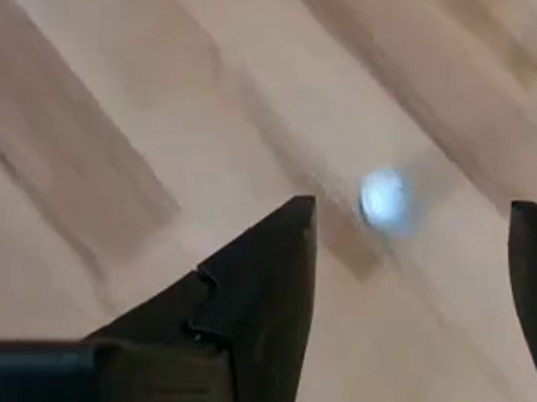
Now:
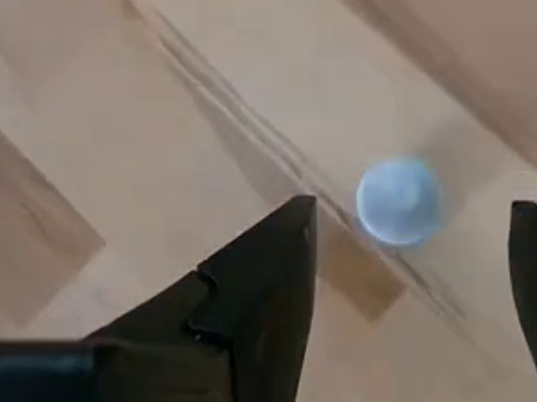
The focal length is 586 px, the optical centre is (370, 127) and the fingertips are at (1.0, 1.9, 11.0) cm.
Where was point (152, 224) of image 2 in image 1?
[217, 201]
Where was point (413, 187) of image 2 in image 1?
[397, 193]
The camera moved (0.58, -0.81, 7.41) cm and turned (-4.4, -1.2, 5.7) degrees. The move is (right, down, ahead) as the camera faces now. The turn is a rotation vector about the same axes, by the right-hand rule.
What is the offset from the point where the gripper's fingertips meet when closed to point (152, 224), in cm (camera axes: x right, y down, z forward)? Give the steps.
Same point in image 1: (217, 201)
Lens distortion: small
Without the rotation = (217, 201) rotated by (4.4, 1.2, -5.7) degrees = (237, 169)
Disparity in x = 237 − 152 = 85 px
Pixels from centre = 237 − 370 = -133 px
Depth = (focal length × move right − pixels from centre × move ahead) / disparity = (586 × 0.58 − (-133) × 7.41) / 85 = (339.88 − (-985.53)) / 85 = 1325.41 / 85 = 15.6 cm
Right of the camera = (x − centre x) × depth / focal length = (152 − 370) × 15.6 / 586 = -5.8 cm
Down from the camera = (y − centre y) × depth / focal length = (224 − 127) × 15.6 / 586 = 2.6 cm
From the fingertips = (right, down, depth) − fingertips = (-5.8, 2.6, 15.6) − (1.0, 1.9, 11.0) = (-6.8, 0.7, 4.6) cm
Would closing now pinch that exact spot? no
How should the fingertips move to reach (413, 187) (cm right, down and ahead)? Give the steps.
Same point in image 1: (397, 193)
Lens distortion: small
Without the rotation = (397, 193) rotated by (4.4, 1.2, -5.7) degrees = (413, 144)
Disparity in y = 144 − 187 = -43 px
Pixels from centre = 144 − 127 = 17 px
Depth = (focal length × move down − pixels from centre × move ahead) / disparity = (586 × (-0.81) − 17 × 7.41) / (-43) = (-474.66 − 125.97) / (-43) = -600.63 / (-43) = 14.0 cm
Right of the camera = (x − centre x) × depth / focal length = (413 − 370) × 14.0 / 586 = 1.0 cm
Down from the camera = (y − centre y) × depth / focal length = (187 − 127) × 14.0 / 586 = 1.4 cm
From the fingertips = (right, down, depth) − fingertips = (1.0, 1.4, 14.0) − (1.0, 1.9, 11.0) = (0.0, -0.5, 3.0) cm
Would closing now pinch that exact spot? no
